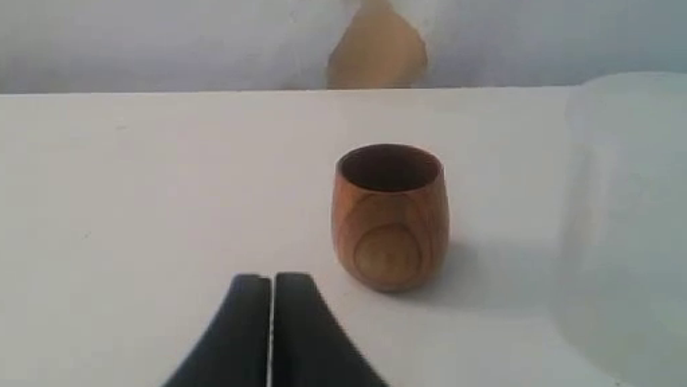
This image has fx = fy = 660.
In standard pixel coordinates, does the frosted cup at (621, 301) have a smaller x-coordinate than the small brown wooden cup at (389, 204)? No
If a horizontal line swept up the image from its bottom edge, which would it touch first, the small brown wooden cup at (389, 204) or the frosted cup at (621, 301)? The frosted cup
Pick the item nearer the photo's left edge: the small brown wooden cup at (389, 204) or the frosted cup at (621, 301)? The small brown wooden cup
